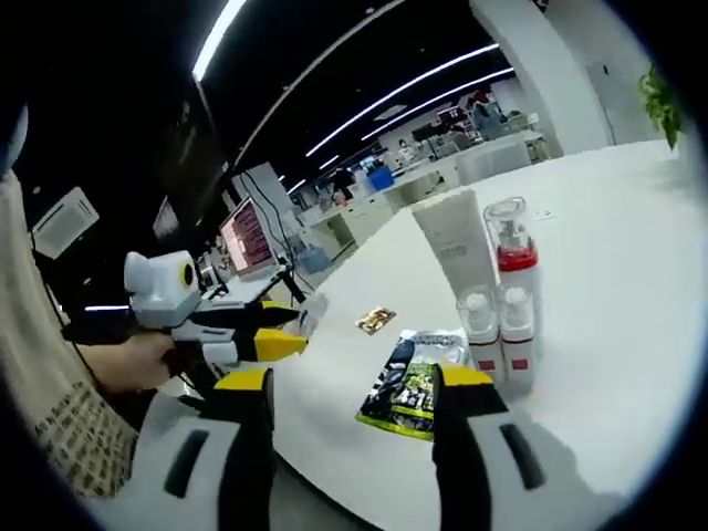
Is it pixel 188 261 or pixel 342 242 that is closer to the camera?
pixel 188 261

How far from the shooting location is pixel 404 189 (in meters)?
2.978

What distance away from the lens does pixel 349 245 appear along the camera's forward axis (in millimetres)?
4073

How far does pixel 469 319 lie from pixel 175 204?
1.073 meters

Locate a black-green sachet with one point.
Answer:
(415,382)

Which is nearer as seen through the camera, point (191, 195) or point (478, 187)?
point (191, 195)

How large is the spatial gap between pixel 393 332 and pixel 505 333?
241 mm

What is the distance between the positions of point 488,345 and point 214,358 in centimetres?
23.5

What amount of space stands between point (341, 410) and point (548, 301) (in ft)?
1.038

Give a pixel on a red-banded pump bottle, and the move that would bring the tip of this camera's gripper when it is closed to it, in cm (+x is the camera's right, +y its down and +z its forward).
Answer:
[511, 252], offset (11.8, -6.5, 2.8)

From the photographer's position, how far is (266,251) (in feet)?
2.215

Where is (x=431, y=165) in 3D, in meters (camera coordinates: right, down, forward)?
(0.994, -1.239, 2.584)

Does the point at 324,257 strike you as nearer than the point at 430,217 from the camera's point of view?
No

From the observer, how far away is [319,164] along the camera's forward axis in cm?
535.4

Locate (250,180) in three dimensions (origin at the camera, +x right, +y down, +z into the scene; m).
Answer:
(-2.087, -1.732, 4.244)

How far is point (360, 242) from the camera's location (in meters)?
3.257

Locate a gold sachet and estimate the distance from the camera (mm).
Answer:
(376, 321), 429 mm

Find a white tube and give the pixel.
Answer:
(454,238)

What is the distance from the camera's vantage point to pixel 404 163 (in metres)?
4.843

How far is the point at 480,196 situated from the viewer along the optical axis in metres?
0.725

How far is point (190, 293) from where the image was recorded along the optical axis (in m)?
0.202
